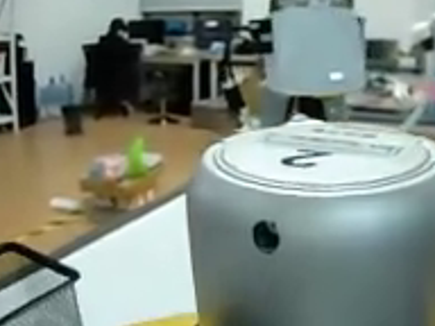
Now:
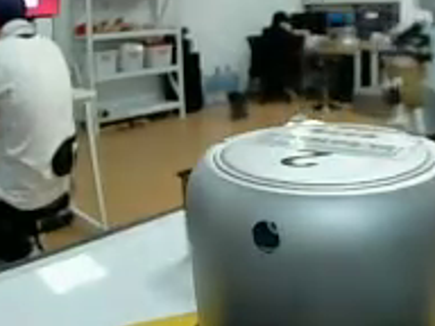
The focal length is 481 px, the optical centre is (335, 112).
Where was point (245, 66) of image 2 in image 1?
[80, 77]
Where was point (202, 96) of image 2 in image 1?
[36, 109]
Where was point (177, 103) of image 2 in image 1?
[11, 117]
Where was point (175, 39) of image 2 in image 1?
[9, 46]
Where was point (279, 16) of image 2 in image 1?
[117, 24]
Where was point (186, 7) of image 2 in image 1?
[22, 12]
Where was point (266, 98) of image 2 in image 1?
[102, 112]
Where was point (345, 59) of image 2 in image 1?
[184, 70]
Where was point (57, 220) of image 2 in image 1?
out of view
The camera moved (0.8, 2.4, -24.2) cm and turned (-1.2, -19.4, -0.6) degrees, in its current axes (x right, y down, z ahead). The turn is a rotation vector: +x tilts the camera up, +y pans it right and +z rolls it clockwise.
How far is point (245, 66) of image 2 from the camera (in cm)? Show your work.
In image 1: (80, 77)
Lens distortion: too large to triangulate
Depth: about 620.0 cm
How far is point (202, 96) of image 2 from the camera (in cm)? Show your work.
In image 1: (36, 109)
Lens distortion: too large to triangulate
Depth: about 564.1 cm
